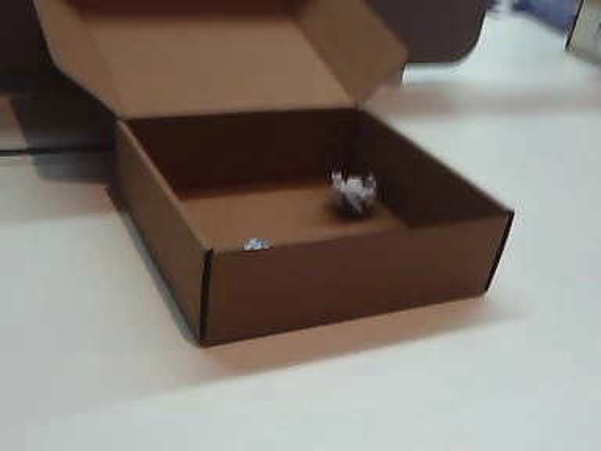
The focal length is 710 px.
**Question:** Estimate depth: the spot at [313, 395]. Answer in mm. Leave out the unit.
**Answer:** 371

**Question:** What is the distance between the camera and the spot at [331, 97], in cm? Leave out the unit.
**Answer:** 60.2

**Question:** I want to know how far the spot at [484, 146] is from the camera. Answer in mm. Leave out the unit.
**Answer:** 711

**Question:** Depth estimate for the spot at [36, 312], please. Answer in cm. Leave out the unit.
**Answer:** 40.0

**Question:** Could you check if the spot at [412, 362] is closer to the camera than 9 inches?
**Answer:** No.

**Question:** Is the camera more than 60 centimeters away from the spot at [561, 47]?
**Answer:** Yes.

